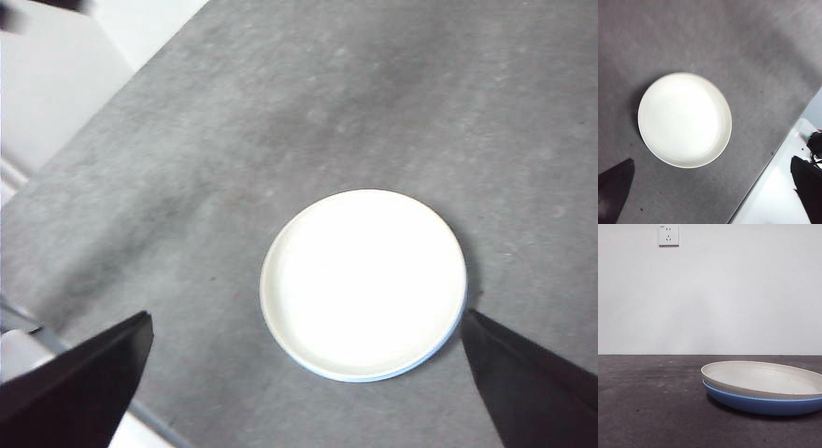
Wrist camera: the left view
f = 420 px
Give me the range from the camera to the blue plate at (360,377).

14.8 inches.

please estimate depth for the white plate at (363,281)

17.4 inches.

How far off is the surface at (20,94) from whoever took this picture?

48.9 inches.

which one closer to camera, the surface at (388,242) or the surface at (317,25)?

The surface at (388,242).

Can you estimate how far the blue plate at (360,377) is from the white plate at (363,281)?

4.0 inches.

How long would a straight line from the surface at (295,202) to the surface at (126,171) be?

12.5 inches.

